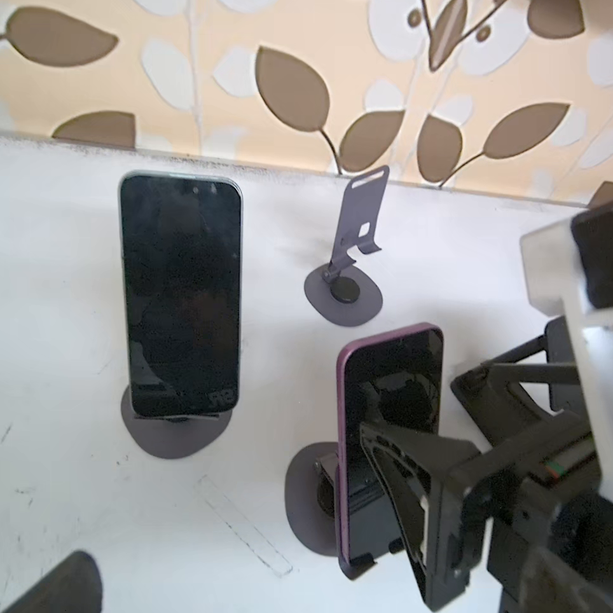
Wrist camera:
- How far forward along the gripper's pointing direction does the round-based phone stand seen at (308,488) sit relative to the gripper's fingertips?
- 7.3 inches
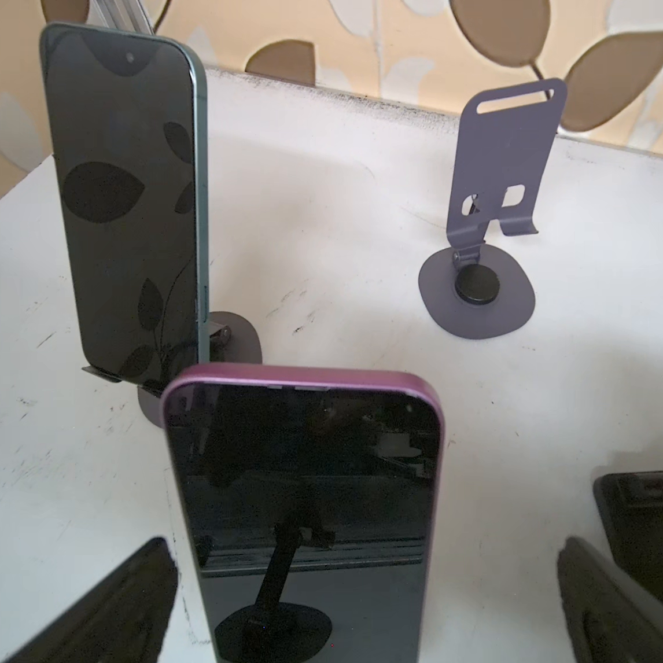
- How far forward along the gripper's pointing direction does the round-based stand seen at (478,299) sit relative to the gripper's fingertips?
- 7.9 inches
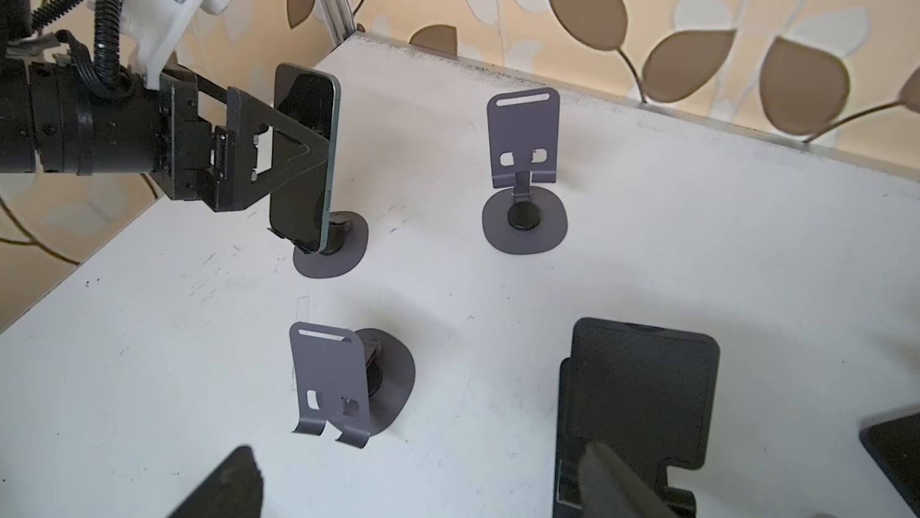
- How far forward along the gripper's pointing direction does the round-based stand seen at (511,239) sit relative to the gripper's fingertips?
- 11.8 inches
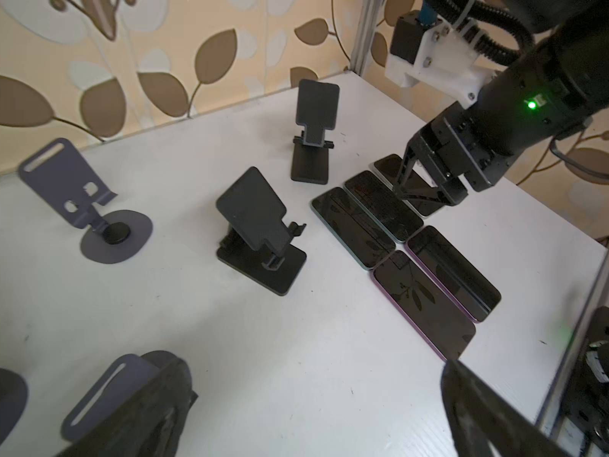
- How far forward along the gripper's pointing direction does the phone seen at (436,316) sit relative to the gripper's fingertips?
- 7.8 inches
